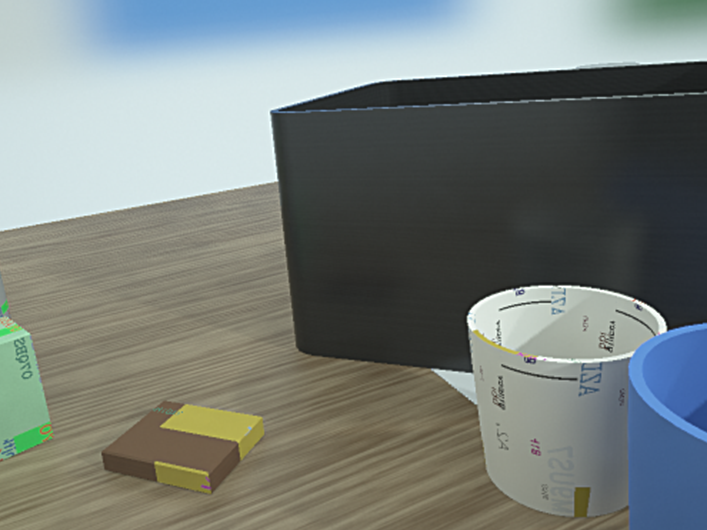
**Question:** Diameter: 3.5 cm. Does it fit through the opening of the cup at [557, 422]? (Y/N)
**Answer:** Y

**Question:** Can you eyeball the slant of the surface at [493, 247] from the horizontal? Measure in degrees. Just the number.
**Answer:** 90

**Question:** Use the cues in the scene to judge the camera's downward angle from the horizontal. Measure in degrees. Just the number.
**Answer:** 19

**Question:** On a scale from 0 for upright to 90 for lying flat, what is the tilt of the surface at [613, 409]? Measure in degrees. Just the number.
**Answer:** 4

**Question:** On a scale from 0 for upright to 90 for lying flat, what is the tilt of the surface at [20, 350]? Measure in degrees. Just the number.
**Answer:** 0

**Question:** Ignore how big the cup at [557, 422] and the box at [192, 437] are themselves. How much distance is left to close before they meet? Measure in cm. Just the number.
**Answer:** 9.8

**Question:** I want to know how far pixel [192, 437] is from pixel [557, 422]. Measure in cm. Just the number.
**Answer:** 15.4

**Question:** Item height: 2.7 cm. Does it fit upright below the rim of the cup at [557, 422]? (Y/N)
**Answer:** Y

